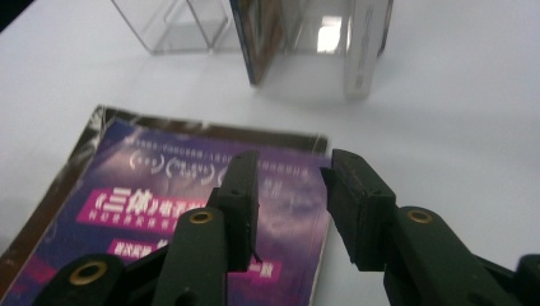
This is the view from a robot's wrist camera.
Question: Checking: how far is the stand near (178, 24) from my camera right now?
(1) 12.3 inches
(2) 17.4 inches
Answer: 1

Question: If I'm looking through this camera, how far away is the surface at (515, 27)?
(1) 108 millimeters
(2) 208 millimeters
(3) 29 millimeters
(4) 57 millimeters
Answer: 2

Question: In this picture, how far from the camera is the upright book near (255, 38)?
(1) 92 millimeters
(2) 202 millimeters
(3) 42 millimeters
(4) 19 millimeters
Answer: 2

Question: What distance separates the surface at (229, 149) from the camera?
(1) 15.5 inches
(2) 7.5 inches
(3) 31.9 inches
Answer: 2

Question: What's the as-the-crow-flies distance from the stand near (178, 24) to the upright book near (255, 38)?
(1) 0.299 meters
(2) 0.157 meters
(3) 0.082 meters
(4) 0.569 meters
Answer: 2

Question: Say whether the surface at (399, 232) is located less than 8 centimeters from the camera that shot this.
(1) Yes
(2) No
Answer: 1

